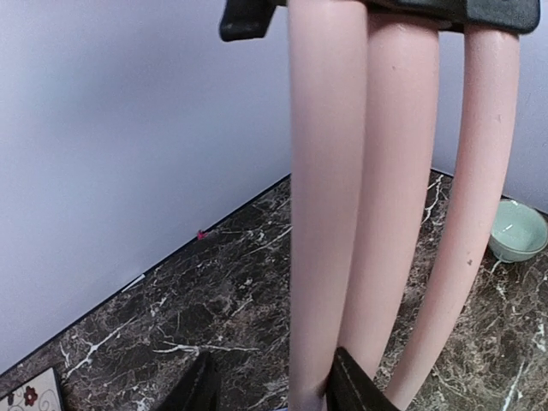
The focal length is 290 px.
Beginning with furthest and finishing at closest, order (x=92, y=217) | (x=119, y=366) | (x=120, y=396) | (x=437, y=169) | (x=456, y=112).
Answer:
(x=437, y=169), (x=456, y=112), (x=92, y=217), (x=119, y=366), (x=120, y=396)

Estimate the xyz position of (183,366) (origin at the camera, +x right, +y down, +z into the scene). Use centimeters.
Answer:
(-12.0, 23.0, 37.0)

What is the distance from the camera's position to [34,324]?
436 mm

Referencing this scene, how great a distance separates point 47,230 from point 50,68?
277 millimetres

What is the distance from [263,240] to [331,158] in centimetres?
50.2

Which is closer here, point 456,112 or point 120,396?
point 120,396

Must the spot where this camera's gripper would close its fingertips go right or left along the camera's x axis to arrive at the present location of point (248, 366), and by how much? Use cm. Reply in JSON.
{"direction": "left", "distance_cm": 2.7}

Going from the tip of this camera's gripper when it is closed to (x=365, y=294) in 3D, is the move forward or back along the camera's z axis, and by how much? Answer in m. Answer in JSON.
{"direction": "back", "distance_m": 0.024}

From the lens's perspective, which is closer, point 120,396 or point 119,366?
point 120,396

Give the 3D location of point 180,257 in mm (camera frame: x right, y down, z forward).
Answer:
(-171, 100, 557)

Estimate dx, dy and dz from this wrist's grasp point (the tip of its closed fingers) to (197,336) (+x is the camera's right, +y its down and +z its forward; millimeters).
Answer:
(-108, 142, 316)

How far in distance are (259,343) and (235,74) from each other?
49.0 cm

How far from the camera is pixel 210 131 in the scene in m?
0.56

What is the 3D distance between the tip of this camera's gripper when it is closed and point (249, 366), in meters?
0.31

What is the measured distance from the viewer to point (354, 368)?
7.3 cm

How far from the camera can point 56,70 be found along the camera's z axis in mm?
348

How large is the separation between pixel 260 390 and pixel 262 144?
49.9cm

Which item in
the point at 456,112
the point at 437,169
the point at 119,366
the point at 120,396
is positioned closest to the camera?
the point at 120,396

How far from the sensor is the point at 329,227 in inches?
2.07

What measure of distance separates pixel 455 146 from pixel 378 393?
2.193ft

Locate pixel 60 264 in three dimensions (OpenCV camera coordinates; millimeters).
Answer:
(-387, 108, 450)

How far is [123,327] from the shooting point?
17.44 inches

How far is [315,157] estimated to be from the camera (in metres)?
0.05

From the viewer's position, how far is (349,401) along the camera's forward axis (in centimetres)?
6.5

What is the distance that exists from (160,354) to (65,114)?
1.343 ft

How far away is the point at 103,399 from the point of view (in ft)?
1.10

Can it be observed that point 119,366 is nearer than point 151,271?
Yes
